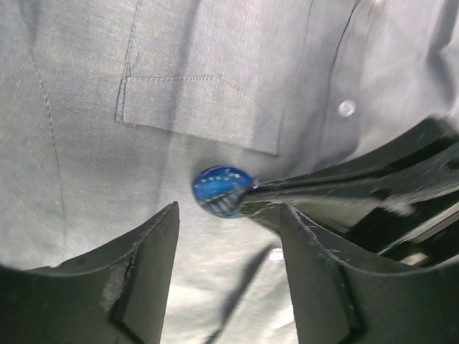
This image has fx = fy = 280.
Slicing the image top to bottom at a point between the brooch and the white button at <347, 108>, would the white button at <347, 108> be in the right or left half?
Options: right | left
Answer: right
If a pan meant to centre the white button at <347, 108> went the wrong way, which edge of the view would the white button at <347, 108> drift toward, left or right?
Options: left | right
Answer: right
